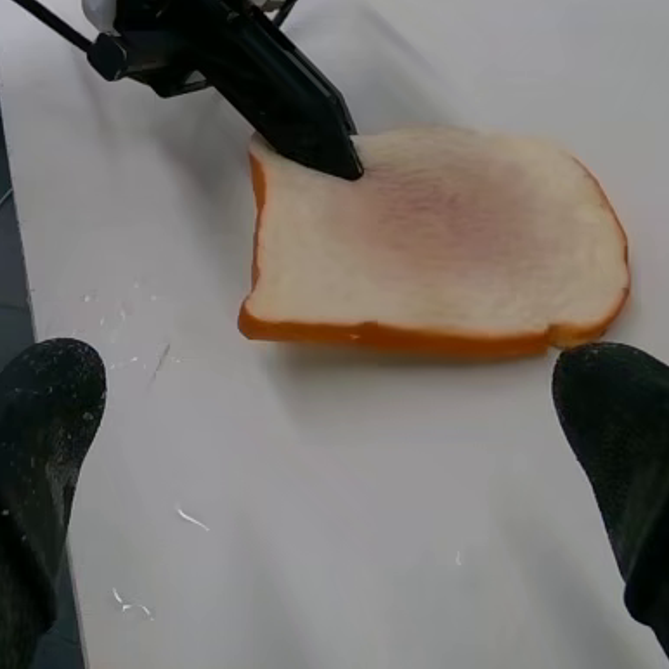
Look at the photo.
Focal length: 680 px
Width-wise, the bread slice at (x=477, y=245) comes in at 0.138 m.
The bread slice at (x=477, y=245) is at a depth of 0.258 m.
